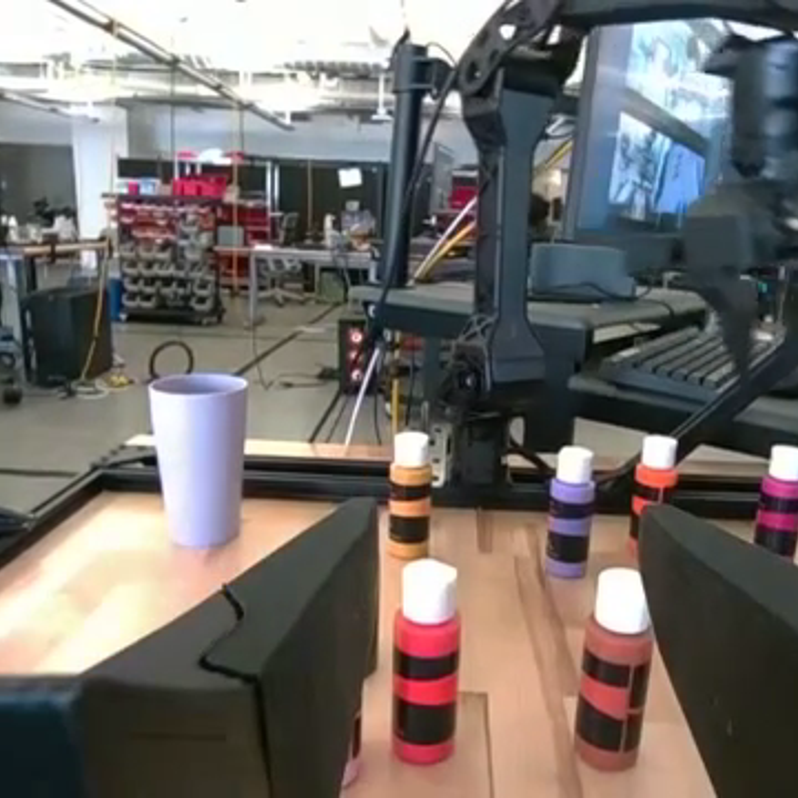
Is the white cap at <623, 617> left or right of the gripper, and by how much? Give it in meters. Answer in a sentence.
Compared with the fingertips, the white cap at <623, 617> sits off to the side by 0.075 meters right.
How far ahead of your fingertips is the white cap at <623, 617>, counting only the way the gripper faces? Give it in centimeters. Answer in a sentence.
Projected onto the approach axis, the distance from the fingertips to the white cap at <623, 617> comes to 19.3 centimeters.
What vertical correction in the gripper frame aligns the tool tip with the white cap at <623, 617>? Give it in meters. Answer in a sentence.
The gripper's vertical error to the white cap at <623, 617>, expressed in its own frame, is 0.158 meters down.
